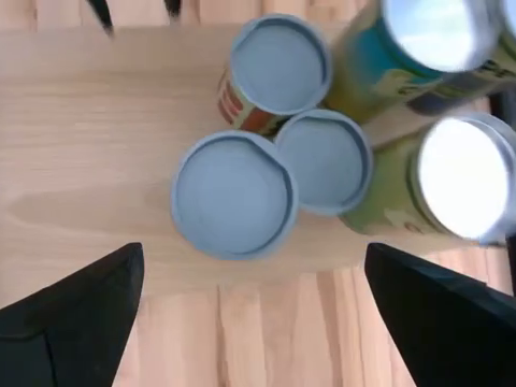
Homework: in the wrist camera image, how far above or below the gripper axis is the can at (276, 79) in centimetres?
up 4.8 centimetres
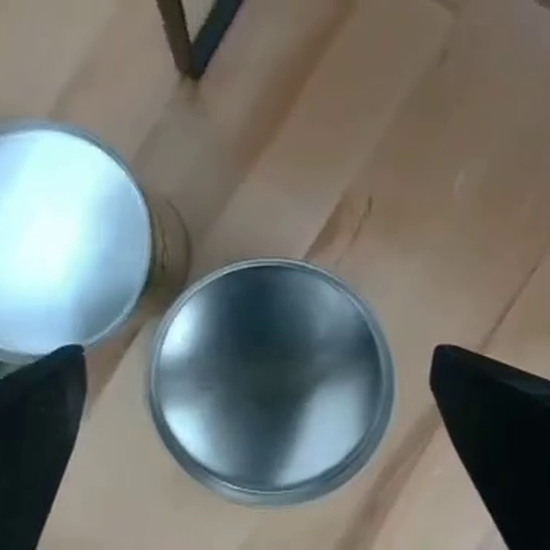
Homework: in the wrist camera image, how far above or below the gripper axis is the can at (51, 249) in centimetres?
up 1.4 centimetres
